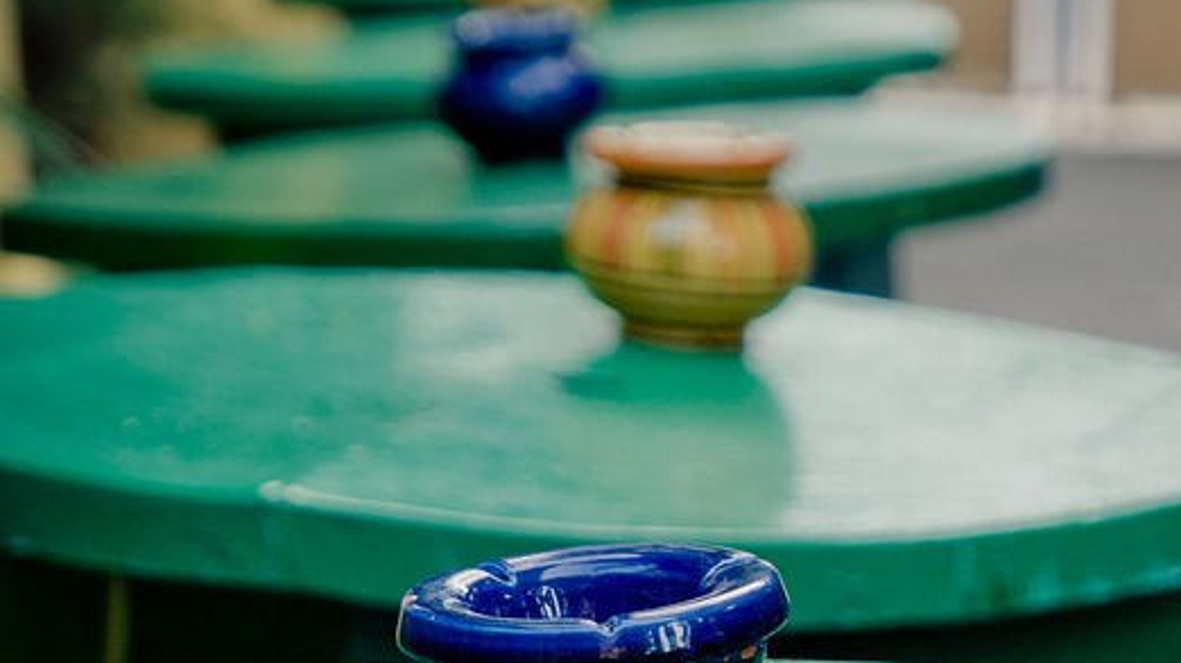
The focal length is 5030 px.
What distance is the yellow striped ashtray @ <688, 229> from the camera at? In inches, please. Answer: ~83.6in.
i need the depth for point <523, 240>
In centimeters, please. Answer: ~244.9cm.
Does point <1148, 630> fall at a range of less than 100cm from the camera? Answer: No.
